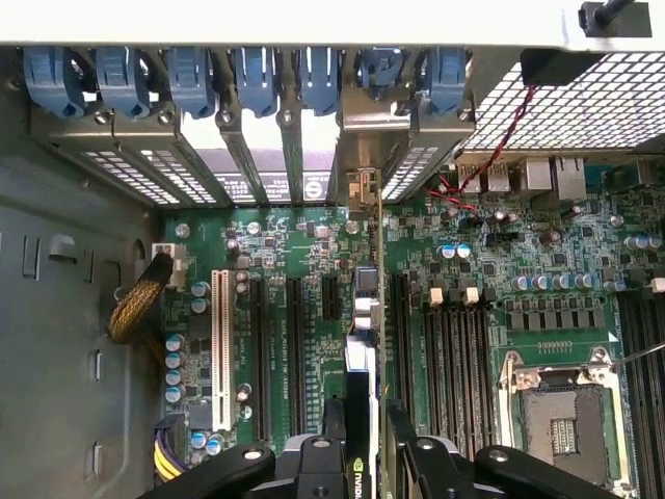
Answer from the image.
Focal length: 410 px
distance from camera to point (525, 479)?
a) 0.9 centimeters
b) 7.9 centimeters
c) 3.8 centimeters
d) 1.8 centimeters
b
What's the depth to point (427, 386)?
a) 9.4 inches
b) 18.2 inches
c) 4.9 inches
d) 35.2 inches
a
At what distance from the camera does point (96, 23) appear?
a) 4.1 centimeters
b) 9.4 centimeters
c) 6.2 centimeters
b
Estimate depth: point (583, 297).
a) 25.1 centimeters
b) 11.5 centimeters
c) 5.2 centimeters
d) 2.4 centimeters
a
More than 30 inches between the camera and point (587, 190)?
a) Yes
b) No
b
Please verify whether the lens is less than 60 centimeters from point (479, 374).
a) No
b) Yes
b
